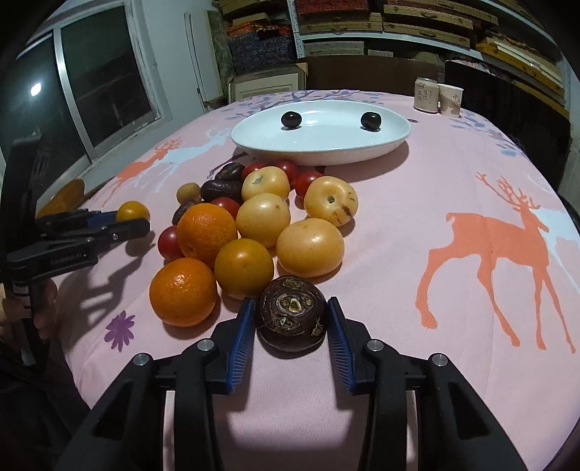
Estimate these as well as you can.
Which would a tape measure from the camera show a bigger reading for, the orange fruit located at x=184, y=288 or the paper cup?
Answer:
the paper cup
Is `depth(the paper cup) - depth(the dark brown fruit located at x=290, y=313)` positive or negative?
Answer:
positive
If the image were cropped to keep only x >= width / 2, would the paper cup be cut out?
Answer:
no
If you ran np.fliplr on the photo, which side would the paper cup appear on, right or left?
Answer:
left
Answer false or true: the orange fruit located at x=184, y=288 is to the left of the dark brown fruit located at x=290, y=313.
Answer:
true
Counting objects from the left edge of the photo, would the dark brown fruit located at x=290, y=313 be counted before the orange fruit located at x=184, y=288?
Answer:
no
